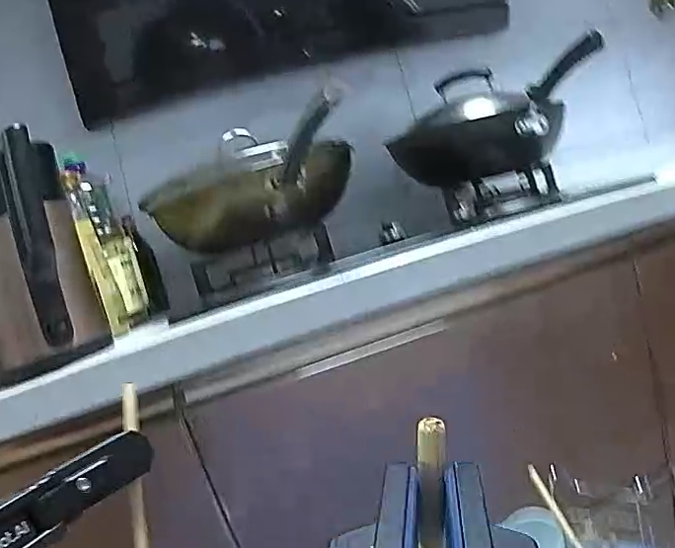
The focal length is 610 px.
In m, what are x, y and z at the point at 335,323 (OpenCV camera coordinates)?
(-0.003, 0.050, 0.620)

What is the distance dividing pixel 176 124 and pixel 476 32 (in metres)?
0.648

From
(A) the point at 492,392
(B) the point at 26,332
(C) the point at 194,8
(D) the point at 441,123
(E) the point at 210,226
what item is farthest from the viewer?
(C) the point at 194,8

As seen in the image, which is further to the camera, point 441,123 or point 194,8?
point 194,8

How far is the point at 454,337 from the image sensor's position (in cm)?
65.5

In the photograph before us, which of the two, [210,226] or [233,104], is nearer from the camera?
[210,226]

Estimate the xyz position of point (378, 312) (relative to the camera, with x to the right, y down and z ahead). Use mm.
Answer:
(43, 40, 636)

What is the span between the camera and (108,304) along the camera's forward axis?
774mm

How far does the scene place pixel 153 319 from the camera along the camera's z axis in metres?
0.946

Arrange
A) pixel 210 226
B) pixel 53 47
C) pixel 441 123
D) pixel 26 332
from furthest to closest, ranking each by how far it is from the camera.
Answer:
pixel 53 47 > pixel 441 123 > pixel 210 226 > pixel 26 332

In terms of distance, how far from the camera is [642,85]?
1.345 m

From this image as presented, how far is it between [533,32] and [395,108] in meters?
0.400

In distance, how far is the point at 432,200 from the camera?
4.084ft

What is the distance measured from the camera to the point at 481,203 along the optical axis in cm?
100.5

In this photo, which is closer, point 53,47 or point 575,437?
point 575,437

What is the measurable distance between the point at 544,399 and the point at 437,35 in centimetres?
82.9

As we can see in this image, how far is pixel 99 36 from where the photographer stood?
3.131 feet

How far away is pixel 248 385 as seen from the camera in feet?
2.007

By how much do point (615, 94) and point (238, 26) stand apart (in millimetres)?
897

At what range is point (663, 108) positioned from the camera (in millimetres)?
1356

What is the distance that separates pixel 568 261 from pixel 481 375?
0.173 meters

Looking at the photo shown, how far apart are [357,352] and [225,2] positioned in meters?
0.721

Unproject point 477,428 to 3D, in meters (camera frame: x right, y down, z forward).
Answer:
(0.157, 0.175, 0.663)
